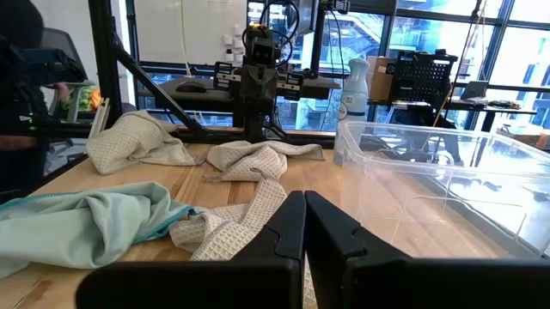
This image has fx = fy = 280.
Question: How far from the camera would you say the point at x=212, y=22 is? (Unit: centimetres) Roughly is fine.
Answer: About 298 cm from the camera.

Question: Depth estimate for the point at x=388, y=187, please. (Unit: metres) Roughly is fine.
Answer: Estimated at 0.30 m.

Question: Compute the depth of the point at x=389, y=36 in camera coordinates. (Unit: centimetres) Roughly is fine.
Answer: Looks like 414 cm.

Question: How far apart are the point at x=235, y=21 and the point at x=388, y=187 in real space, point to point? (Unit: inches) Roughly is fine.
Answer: That's roughly 123 in.

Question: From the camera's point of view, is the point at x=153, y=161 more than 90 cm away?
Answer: No

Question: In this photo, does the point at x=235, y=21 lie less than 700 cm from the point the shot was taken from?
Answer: Yes

